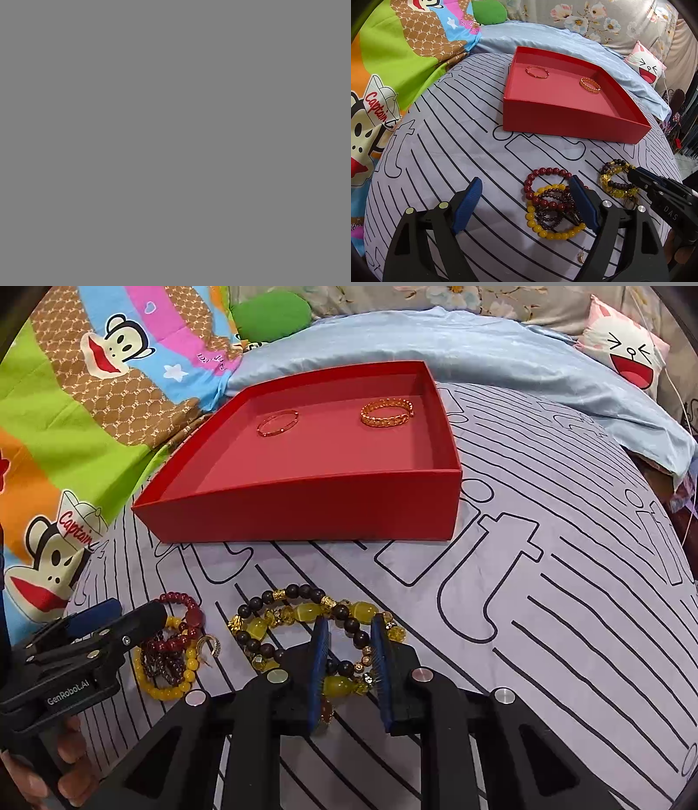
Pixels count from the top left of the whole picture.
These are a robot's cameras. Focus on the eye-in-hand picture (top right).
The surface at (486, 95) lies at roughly 0.20 m from the camera.
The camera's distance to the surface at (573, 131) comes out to 0.16 m.
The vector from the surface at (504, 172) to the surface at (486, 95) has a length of 0.13 m.
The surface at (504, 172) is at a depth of 0.13 m.
